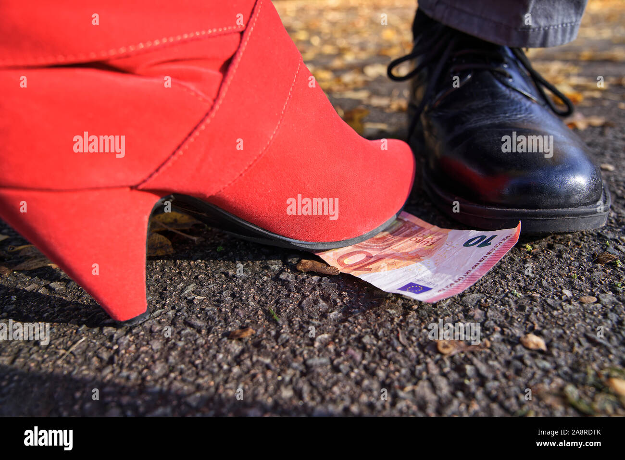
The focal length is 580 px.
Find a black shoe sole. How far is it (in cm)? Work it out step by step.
Pixel: (258, 232)
Opposite edges: (174, 206), (387, 227)
Apparent span = √((387 − 174)² + (227 − 206)²) = 214 px
Real span ≈ 11.9 cm
Distance = focal length × real span / apparent span = 580 × 11.9 / 214 = 32.3 cm
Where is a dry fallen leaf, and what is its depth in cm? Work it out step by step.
Pixel: (460, 346)
Opposite edges: (436, 347), (490, 345)
Apparent span = √((490 − 436)² + (347 − 345)²) = 54 px
Real span ≈ 2.6 cm
Distance = focal length × real span / apparent span = 580 × 2.6 / 54 = 27.9 cm
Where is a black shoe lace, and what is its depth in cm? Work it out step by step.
Pixel: (445, 53)
Opposite edges: (393, 60), (569, 99)
Apparent span = √((569 − 393)² + (99 − 60)²) = 180 px
Real span ≈ 13.3 cm
Distance = focal length × real span / apparent span = 580 × 13.3 / 180 = 42.9 cm
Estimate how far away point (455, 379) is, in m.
0.265
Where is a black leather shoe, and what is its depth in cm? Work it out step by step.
Pixel: (495, 138)
Opposite edges: (412, 25), (575, 230)
Apparent span = √((575 − 412)² + (230 − 25)²) = 262 px
Real span ≈ 16.7 cm
Distance = focal length × real span / apparent span = 580 × 16.7 / 262 = 37.0 cm
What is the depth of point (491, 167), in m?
0.352
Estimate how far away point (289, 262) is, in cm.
34.8
